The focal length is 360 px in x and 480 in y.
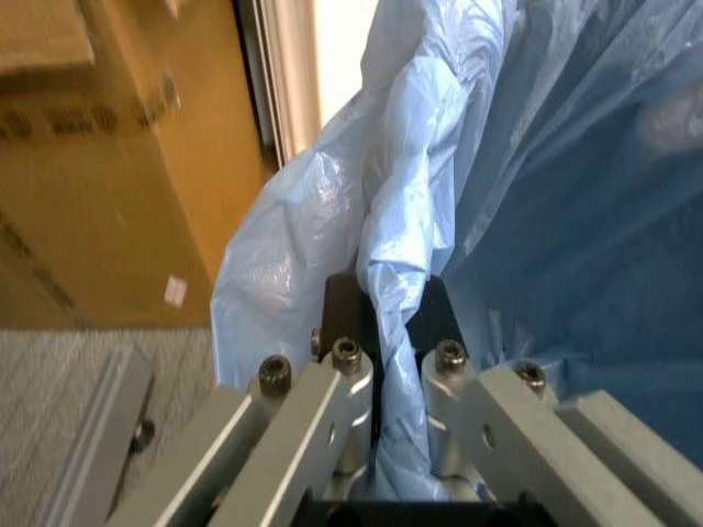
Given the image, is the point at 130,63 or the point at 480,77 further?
the point at 130,63

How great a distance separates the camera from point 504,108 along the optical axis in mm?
171

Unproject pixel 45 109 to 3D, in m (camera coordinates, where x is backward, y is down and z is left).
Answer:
(-0.390, -0.128, 0.334)

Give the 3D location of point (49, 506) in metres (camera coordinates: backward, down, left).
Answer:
(-0.443, 0.229, 0.374)

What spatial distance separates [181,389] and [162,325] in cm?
10.1

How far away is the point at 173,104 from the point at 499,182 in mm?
420

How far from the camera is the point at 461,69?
0.129m

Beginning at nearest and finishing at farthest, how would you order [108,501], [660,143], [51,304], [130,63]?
[660,143] → [130,63] → [108,501] → [51,304]

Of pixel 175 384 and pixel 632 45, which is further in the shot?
pixel 175 384

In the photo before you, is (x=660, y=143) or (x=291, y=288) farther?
(x=660, y=143)

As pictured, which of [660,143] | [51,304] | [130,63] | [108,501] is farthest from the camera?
[51,304]

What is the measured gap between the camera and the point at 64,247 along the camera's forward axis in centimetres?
50.2

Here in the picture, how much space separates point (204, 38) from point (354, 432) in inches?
22.24

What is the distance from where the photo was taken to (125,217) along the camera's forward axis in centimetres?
47.9

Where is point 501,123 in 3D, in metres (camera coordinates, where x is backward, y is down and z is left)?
(-0.174, -0.052, -0.075)

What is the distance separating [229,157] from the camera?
24.45 inches

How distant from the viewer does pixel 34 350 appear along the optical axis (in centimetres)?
58.3

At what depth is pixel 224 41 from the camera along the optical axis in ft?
1.964

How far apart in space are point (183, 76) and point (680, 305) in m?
0.535

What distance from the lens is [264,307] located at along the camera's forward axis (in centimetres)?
14.8

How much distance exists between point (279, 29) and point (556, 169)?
0.588 m

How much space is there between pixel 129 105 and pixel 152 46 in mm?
61

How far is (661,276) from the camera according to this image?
0.190 m
